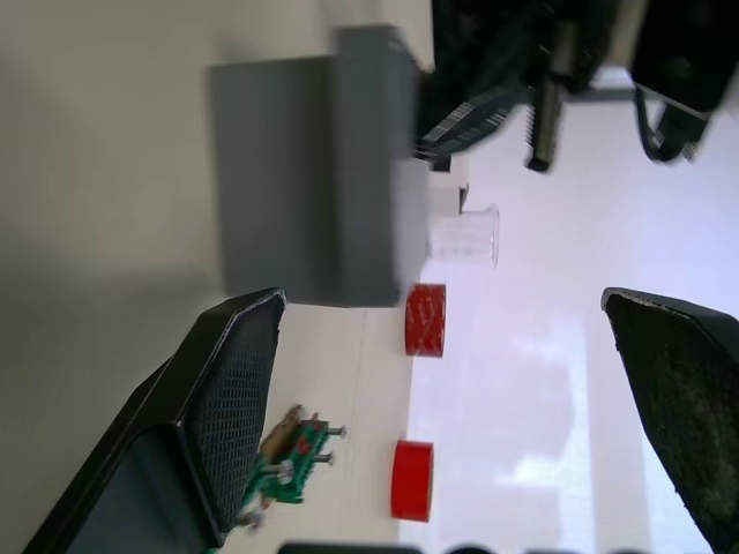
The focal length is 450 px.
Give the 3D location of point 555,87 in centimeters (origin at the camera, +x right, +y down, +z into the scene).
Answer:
(6.7, -6.5, 15.8)

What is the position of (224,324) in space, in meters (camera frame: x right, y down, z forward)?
(-0.024, 0.009, 0.075)

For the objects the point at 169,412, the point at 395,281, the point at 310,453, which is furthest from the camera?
the point at 310,453

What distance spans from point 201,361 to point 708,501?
79 mm

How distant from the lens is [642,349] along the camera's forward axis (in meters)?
0.084

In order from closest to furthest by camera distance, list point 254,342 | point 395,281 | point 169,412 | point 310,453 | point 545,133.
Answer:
point 169,412
point 254,342
point 395,281
point 545,133
point 310,453

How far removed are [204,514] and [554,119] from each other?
6.35 inches

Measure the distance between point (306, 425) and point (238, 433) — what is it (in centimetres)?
17.6

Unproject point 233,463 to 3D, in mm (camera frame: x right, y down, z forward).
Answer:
(-22, 31, 72)

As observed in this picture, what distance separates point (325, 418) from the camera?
1.003 feet

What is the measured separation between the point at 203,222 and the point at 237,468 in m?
0.087

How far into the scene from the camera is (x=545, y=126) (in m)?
0.162

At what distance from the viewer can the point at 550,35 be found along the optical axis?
15.3 cm

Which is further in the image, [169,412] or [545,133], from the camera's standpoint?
[545,133]

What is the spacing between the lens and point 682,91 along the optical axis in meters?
0.152

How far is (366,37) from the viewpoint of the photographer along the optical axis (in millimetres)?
115

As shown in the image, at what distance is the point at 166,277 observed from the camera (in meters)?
0.124

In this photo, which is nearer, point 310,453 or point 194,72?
point 194,72

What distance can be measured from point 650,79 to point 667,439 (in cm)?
13.3

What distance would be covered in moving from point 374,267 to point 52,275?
0.241ft

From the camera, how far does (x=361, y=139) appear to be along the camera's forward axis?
0.119 m

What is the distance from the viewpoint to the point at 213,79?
138 millimetres

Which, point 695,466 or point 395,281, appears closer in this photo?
point 695,466
